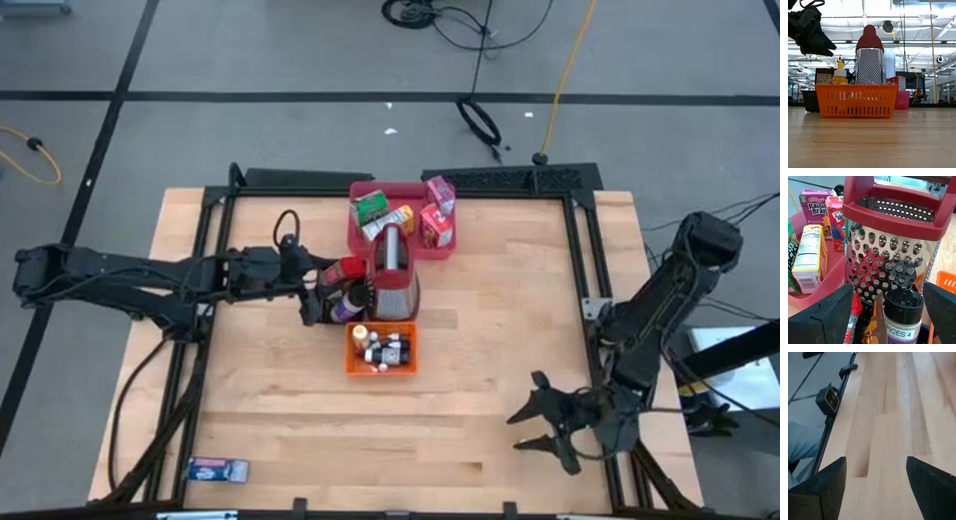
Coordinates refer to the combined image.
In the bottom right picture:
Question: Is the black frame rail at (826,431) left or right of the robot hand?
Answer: left

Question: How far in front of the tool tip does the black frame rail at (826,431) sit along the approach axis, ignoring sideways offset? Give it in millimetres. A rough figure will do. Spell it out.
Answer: two hundred fifteen millimetres

